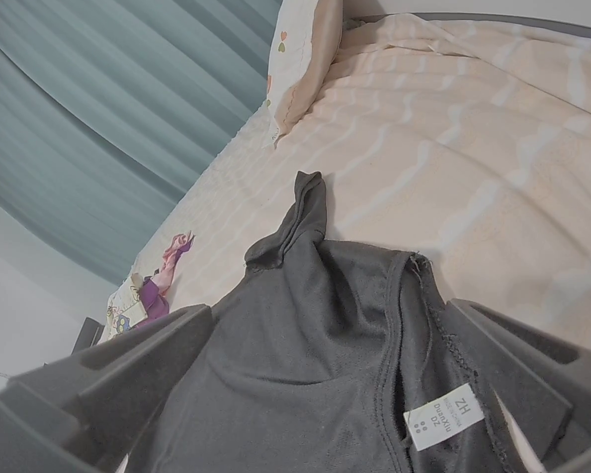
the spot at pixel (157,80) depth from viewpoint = 125.5 centimeters
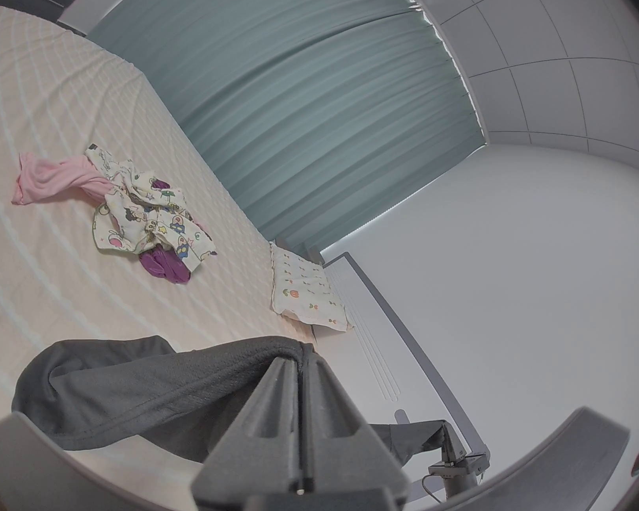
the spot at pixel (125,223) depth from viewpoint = 30.2 centimeters
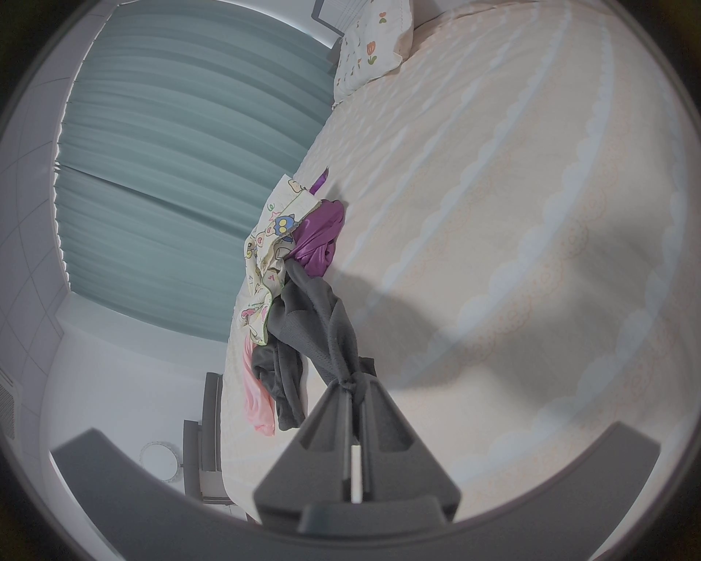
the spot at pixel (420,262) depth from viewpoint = 15.1 centimeters
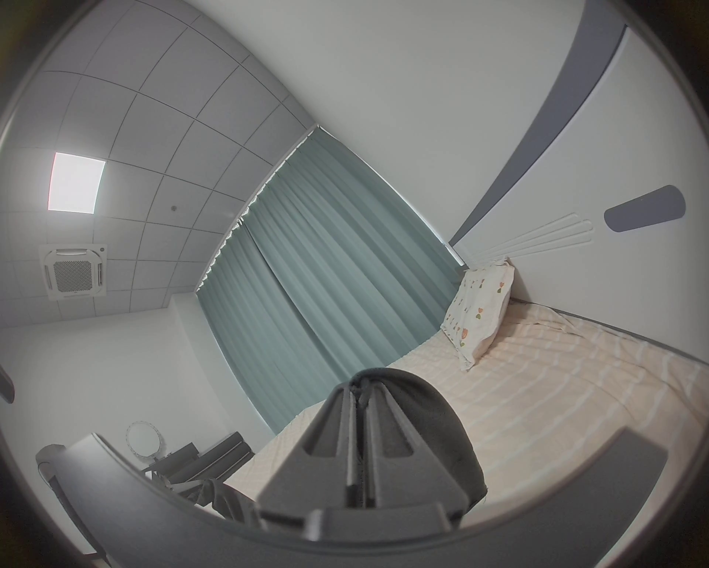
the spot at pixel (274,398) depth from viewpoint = 230.3 centimeters
